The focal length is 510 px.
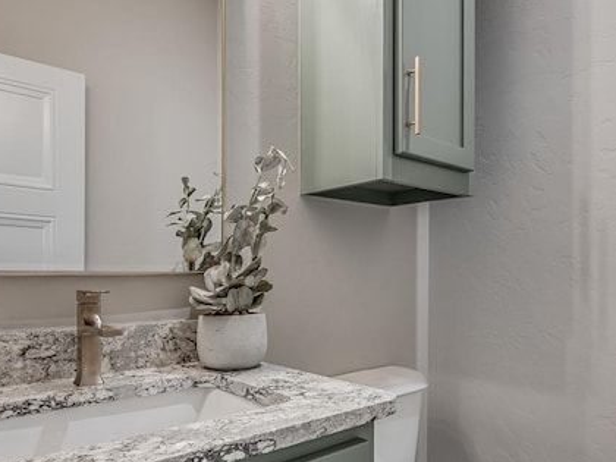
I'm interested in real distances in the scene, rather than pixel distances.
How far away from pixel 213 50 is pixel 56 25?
1.15 feet

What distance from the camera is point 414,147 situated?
4.13 feet

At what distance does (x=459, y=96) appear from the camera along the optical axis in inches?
55.7

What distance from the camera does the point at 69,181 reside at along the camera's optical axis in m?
1.10

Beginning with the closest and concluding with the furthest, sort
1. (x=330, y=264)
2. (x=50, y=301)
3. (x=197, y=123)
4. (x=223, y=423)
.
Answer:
(x=223, y=423), (x=50, y=301), (x=197, y=123), (x=330, y=264)

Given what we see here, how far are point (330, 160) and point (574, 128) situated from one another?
0.74 m

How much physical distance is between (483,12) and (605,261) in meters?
0.92

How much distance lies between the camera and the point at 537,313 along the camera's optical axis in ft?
4.96

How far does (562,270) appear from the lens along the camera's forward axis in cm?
147

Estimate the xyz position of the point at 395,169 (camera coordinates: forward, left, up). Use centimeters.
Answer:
(124, -21, 15)

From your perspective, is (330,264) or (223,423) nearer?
(223,423)

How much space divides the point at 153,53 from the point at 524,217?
1150 mm

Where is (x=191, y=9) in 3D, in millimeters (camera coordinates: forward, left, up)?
(1299, 278, 529)

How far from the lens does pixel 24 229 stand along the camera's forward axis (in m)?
1.02

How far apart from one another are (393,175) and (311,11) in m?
0.54

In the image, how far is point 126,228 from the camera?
1159 millimetres

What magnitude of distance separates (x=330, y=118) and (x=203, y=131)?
1.07 ft

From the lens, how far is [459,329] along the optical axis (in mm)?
1716

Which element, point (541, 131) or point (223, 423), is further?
point (541, 131)

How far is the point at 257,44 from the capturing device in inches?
54.9

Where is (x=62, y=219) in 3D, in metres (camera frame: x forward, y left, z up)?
(1.08, 0.50, 0.02)

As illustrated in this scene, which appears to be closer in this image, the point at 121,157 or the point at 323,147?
the point at 121,157

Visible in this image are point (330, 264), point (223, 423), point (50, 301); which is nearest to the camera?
point (223, 423)
